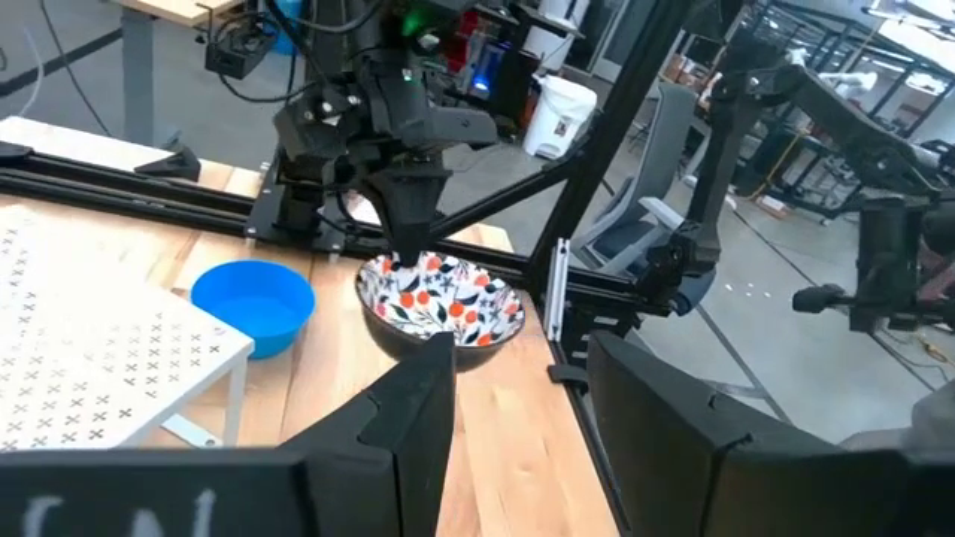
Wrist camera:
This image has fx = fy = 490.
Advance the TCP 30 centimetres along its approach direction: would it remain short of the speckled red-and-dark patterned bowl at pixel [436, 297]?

no

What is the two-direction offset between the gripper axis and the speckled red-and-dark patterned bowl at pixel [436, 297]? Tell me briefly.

The gripper should go 4.7 centimetres left and 9.4 centimetres down.

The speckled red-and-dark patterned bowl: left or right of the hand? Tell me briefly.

Looks like left.

